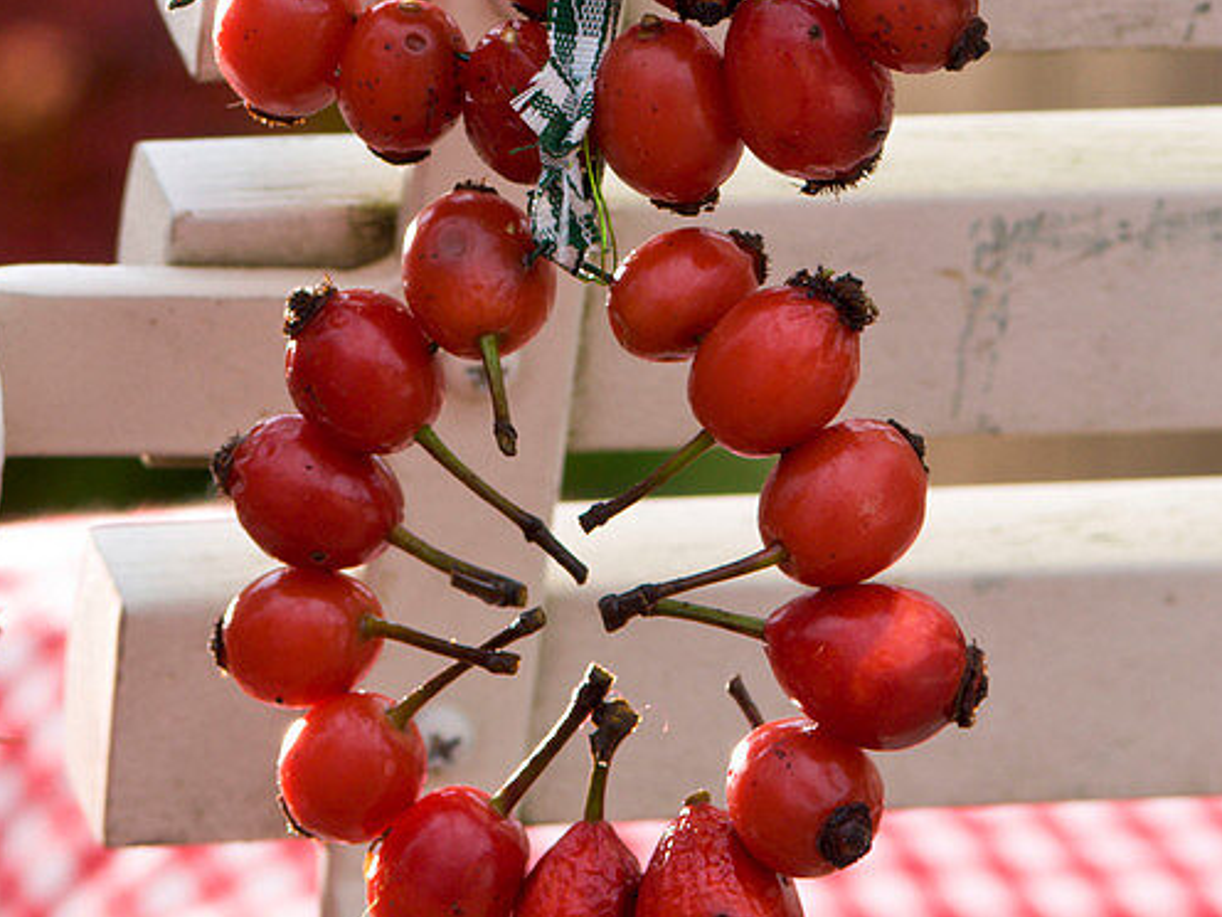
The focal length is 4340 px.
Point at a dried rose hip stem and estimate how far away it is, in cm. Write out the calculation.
Pixel: (686, 580)
Opposite edges: (602, 612), (782, 553)
Span in pixels = √((782 − 602)² + (612 − 553)²) = 189 px
Physical span ≈ 2.2 cm
Distance from the camera = focal length × physical span / span in pixels = 4340 × 2.2 / 189 = 50.5 cm
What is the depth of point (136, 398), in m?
0.596
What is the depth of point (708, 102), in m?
0.505
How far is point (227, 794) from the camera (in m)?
0.608
